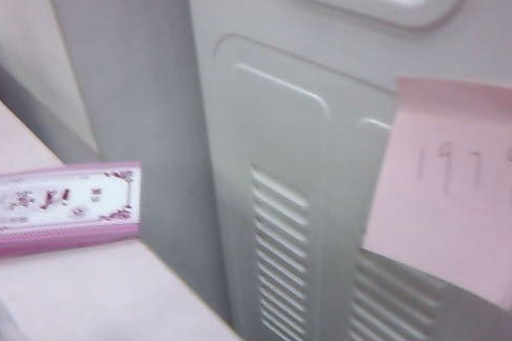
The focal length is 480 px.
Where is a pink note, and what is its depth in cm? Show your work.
Pixel: (465, 184)
Edge pixels: (452, 284), (496, 89)
Size in the image = sqrt((496 - 452)**2 + (284 - 89)**2) = 200 px
Actual size ~ 7.1 cm
Depth = focal length * actual size / size in the image = 480 * 7.1 / 200 = 17.0 cm
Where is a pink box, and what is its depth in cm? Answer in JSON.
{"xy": [25, 206], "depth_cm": 24.6}
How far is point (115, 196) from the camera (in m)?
0.25
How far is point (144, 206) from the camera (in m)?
0.37
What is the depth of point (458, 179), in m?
0.18
